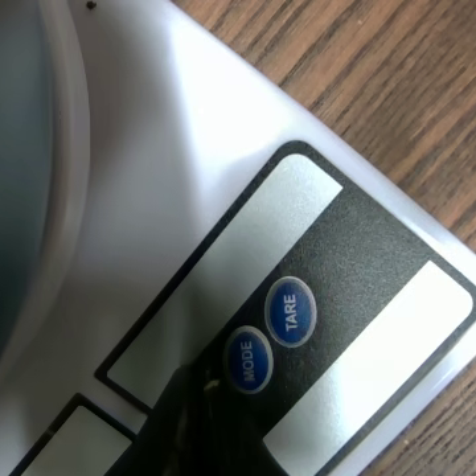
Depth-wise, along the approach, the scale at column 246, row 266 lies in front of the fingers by 0.9 cm.
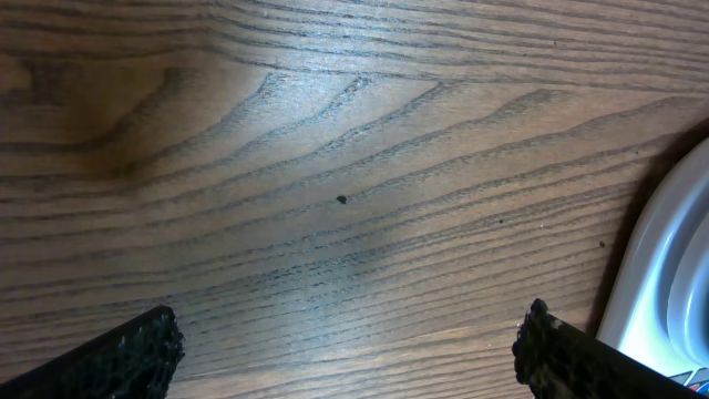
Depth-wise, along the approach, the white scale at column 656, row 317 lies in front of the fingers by 8.0 cm.
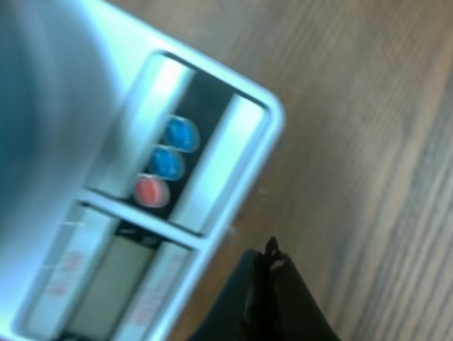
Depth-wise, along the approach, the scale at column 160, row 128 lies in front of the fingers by 8.2 cm.
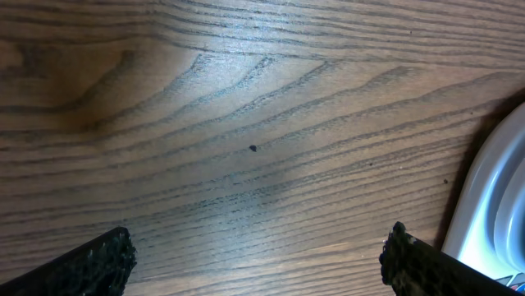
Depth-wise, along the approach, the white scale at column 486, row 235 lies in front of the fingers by 8.1 cm.
